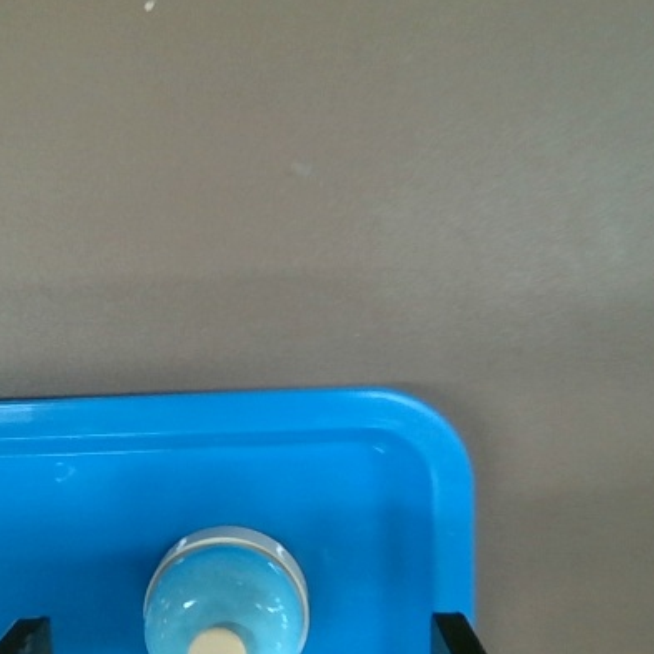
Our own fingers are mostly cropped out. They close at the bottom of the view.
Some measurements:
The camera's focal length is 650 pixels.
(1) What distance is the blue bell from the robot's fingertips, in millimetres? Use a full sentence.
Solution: The blue bell sits 63 millimetres from the gripper's fingertips.
